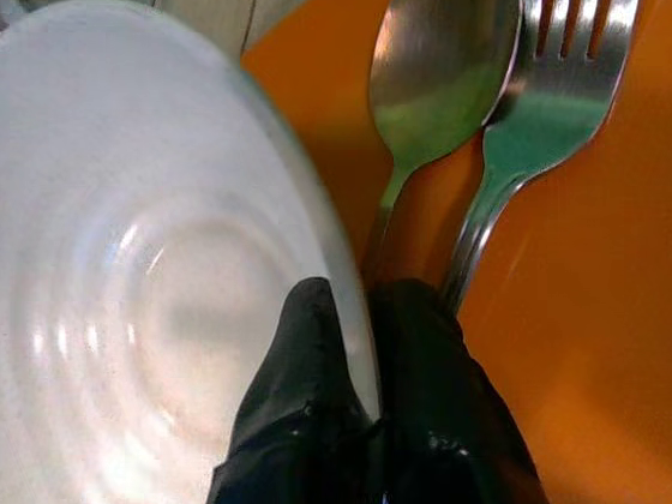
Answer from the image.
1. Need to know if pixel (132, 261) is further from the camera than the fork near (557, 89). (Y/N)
Y.
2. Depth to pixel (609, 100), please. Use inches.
Close to 3.6 in.
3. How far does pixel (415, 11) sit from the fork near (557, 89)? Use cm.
Close to 3.8 cm.
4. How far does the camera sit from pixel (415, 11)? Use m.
Around 0.113 m.
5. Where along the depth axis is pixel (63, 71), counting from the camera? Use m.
Looks like 0.115 m.
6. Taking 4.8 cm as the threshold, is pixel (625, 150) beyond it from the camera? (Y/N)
Y.
